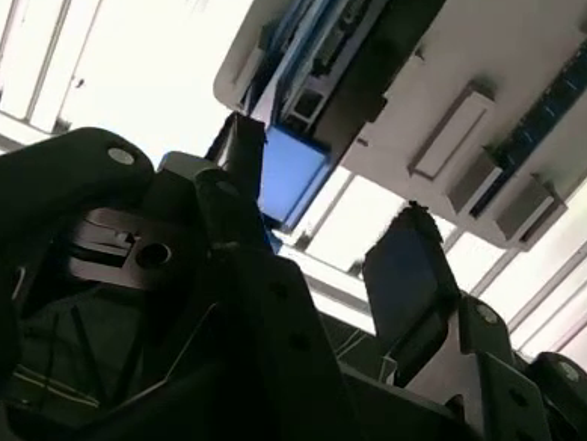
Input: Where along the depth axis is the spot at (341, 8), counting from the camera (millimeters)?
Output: 160 millimeters
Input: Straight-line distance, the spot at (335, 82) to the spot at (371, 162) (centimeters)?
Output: 17.7 centimeters
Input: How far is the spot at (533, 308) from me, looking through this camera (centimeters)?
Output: 40.5 centimeters
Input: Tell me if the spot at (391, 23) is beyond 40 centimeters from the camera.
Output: No
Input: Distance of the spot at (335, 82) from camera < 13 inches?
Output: Yes
